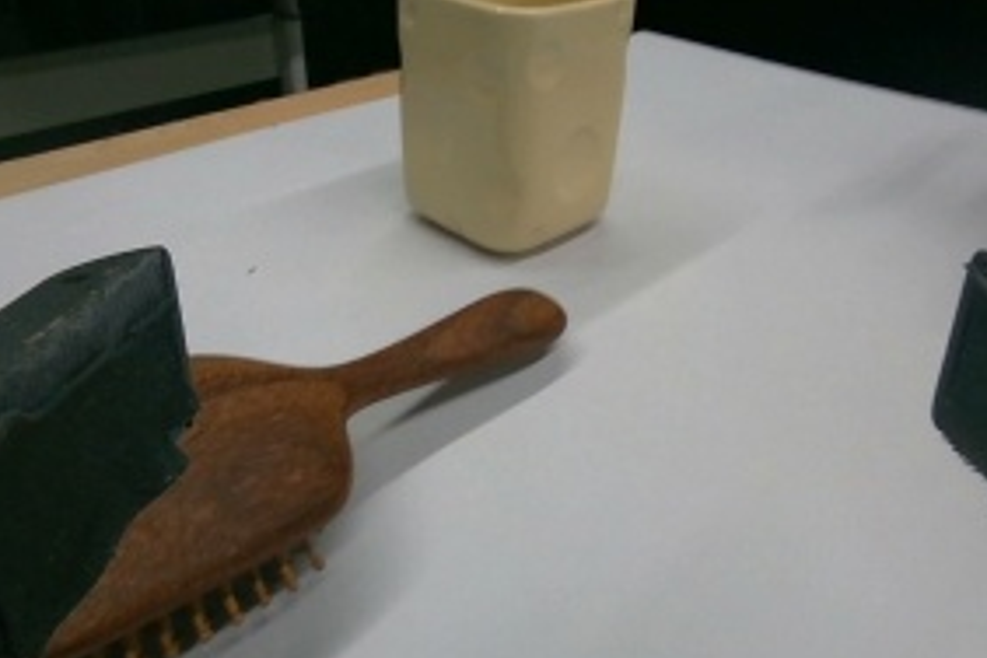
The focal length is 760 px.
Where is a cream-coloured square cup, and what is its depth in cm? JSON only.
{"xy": [512, 29], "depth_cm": 28.9}
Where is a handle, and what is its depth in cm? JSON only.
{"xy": [509, 327], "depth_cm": 26.6}
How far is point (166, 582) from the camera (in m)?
0.163
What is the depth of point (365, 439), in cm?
24.9
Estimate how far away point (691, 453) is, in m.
0.251
